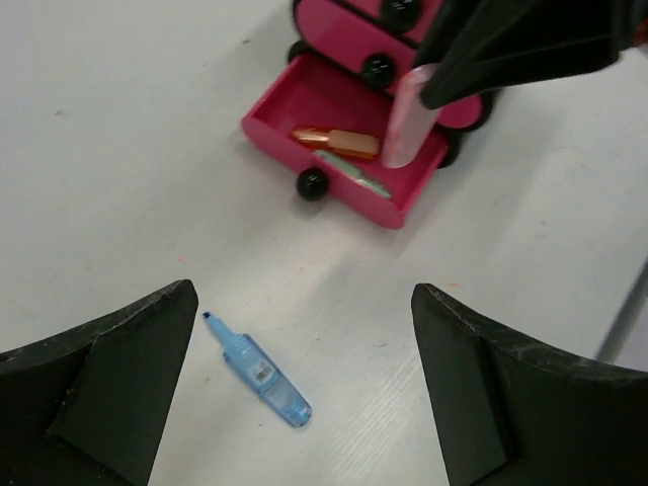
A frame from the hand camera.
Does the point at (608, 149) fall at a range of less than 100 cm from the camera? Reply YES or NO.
YES.
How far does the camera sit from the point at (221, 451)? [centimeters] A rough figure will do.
30 cm.
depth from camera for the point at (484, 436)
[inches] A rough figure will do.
3 in.
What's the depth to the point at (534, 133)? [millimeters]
453 mm.
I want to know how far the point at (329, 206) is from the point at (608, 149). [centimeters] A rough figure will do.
35 cm.
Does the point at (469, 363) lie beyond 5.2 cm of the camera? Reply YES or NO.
YES.
